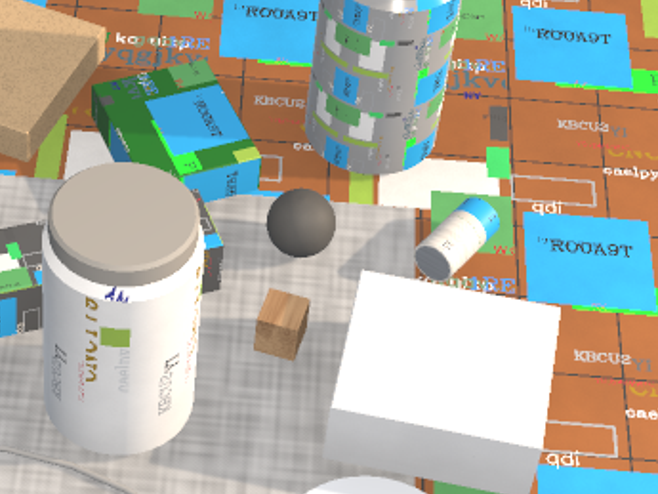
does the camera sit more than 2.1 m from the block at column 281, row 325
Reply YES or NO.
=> NO
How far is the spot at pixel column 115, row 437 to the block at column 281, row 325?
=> I'd say 0.117 m.
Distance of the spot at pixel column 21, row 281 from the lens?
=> About 1.090 m.
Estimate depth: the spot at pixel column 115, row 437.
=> Estimated at 1.046 m.
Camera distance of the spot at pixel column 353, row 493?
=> About 1.058 m from the camera.
